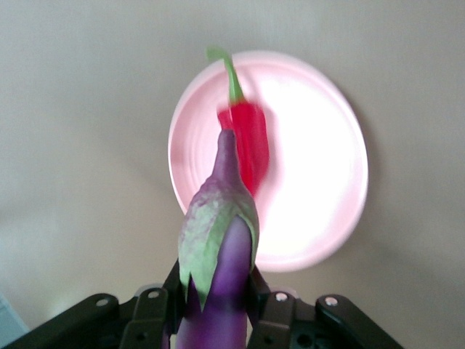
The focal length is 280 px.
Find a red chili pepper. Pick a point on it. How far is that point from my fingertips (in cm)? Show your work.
Where the fingertips would meet: at (217, 284), depth ≈ 16.4 cm
Red chili pepper: at (248, 134), depth ≈ 25.8 cm
Forward = object depth − fingertip depth = 25.8 − 16.4 = 9.4 cm
Right of the fingertips ≈ 2.3 cm
Down from the fingertips ≈ -10.1 cm
Total distance = √(forward² + right² + down²) = √(9.4² + 2.3² + (-10.1)²) = 14.0 cm
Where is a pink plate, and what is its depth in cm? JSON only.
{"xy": [320, 174], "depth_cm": 25.2}
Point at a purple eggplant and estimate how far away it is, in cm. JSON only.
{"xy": [217, 270], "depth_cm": 11.9}
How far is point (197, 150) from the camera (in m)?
0.30
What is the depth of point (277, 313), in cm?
10.3
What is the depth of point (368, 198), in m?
0.24
